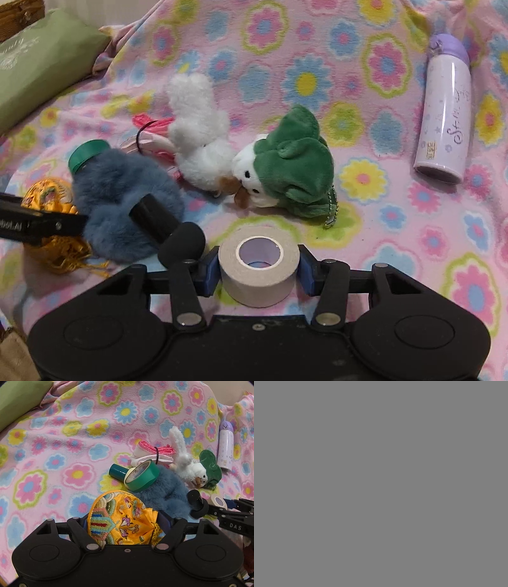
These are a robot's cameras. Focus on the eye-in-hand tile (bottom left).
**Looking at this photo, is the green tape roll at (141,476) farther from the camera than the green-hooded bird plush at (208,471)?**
No.

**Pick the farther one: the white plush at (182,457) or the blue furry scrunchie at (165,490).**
The white plush.

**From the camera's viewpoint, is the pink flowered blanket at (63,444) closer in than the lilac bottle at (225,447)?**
Yes.

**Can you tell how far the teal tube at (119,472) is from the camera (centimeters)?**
20.0 centimeters.

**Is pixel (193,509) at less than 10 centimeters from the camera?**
No.

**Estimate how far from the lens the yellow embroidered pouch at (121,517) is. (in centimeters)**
11.4 centimeters.

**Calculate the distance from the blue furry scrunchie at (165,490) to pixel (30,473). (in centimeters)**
23.4 centimeters.

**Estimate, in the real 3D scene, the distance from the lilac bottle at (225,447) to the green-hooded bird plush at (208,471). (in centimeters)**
20.8 centimeters.

